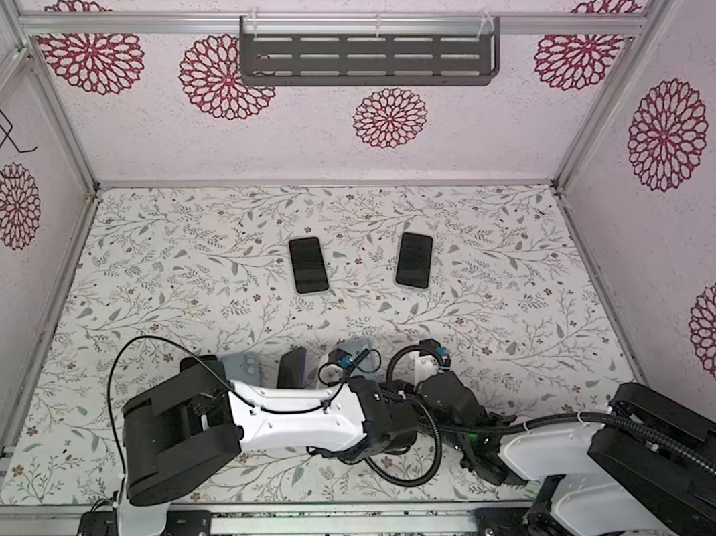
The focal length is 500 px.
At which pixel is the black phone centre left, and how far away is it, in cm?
(309, 270), 106.9 cm
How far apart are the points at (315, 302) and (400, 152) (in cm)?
45.1
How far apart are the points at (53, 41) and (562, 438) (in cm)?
107.3
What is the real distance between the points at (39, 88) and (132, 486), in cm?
87.0
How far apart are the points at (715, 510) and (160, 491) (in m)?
0.48
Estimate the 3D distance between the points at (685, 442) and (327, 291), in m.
0.65
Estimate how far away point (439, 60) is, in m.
0.95
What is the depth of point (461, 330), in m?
0.99
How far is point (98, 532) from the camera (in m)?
0.76
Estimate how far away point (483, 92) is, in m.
1.09
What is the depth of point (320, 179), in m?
1.28
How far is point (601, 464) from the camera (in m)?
0.48
